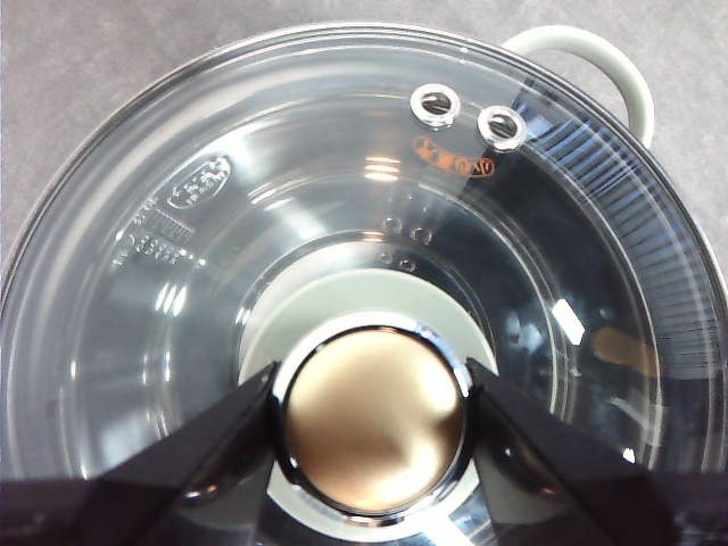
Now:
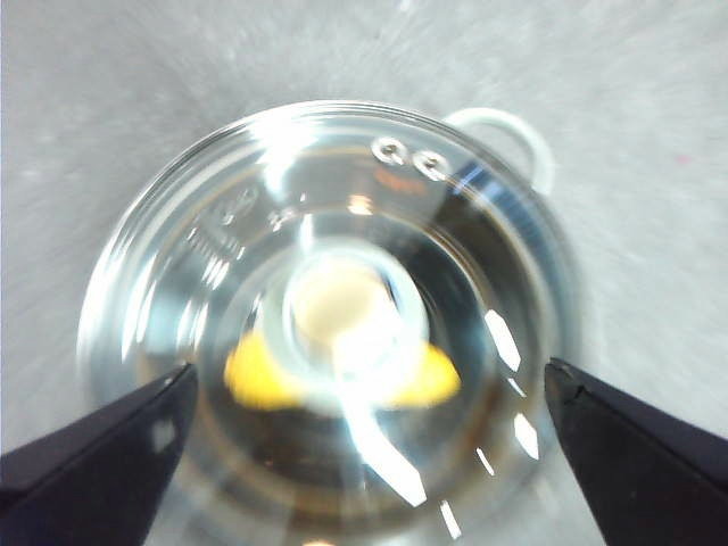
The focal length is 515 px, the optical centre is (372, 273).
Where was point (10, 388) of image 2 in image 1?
out of view
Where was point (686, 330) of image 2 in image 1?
out of view
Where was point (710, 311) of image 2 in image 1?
out of view
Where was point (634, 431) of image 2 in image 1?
on the gripper
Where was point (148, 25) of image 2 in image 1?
out of view
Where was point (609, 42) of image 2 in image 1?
out of view
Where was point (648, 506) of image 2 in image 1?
on the gripper
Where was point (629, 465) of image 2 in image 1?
on the gripper
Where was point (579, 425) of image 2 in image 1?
on the gripper
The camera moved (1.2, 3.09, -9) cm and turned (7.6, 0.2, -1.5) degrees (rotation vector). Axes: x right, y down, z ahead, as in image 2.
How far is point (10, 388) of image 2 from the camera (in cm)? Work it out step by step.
In image 1: out of view, so can't triangulate
Depth by eye ≈ 37.2 cm
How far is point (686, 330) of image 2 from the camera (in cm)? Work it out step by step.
In image 1: out of view, so can't triangulate
Depth by eye ≈ 40.0 cm
